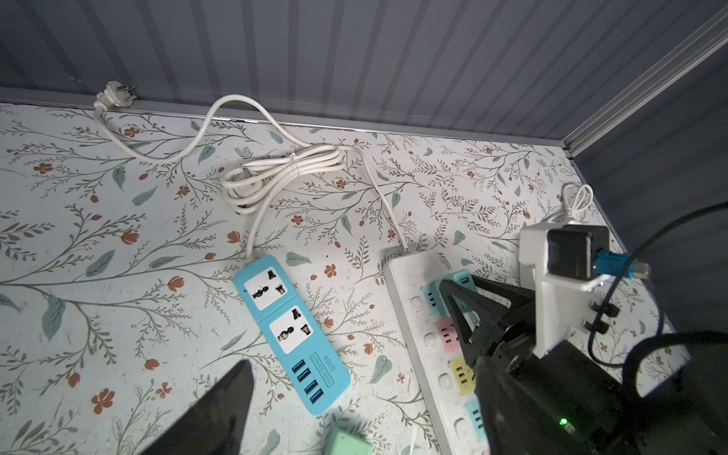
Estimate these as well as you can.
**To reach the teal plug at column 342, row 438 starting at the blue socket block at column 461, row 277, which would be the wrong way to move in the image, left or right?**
right

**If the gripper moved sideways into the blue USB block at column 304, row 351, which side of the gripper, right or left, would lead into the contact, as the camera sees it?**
left

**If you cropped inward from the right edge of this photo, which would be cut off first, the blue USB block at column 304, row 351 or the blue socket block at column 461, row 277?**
the blue socket block

